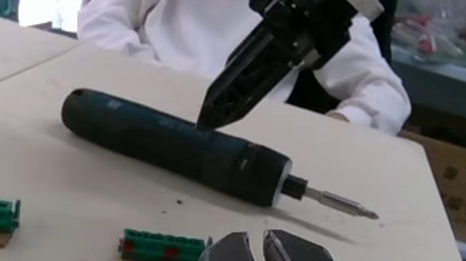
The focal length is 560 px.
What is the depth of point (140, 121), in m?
0.395
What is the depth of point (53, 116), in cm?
43.8
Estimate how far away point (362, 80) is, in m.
1.120
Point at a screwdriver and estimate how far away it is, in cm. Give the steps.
Pixel: (233, 166)
Edge pixels: (210, 188), (229, 136)
Size in pixels = sqrt((229 - 210)^2 + (188 - 136)^2) = 55 px
Real size ≈ 3.9 cm
Distance = focal length * real size / size in pixels = 560 * 3.9 / 55 = 39.7 cm
